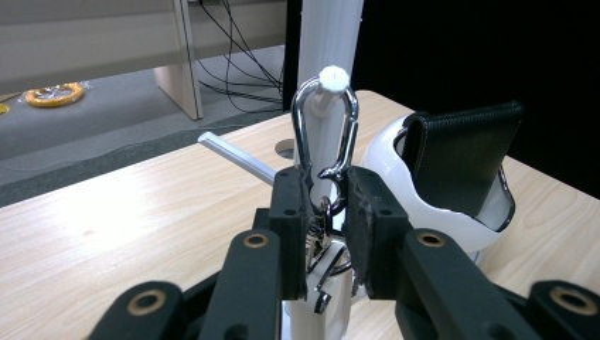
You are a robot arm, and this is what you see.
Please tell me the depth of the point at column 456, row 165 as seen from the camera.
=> 24.1 cm
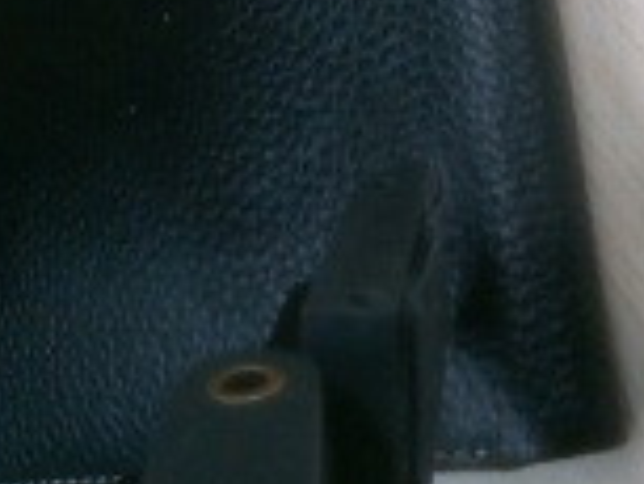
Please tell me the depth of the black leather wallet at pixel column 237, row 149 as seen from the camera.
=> 13.5 cm
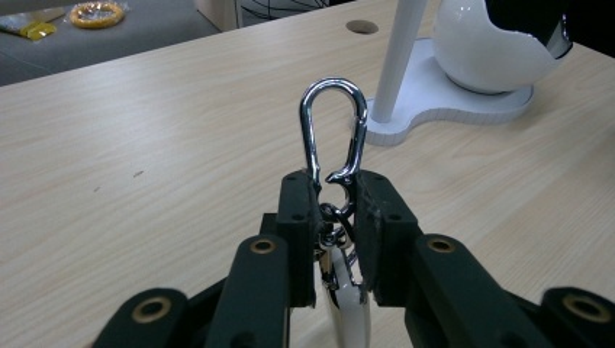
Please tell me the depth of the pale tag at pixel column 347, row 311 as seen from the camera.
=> 10.0 cm
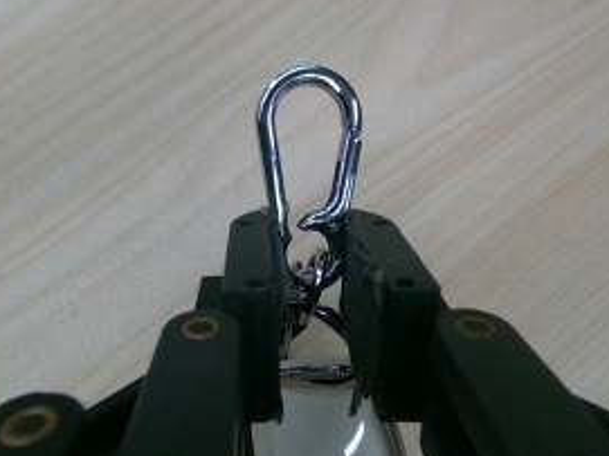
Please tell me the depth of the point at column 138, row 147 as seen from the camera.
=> 15.5 cm
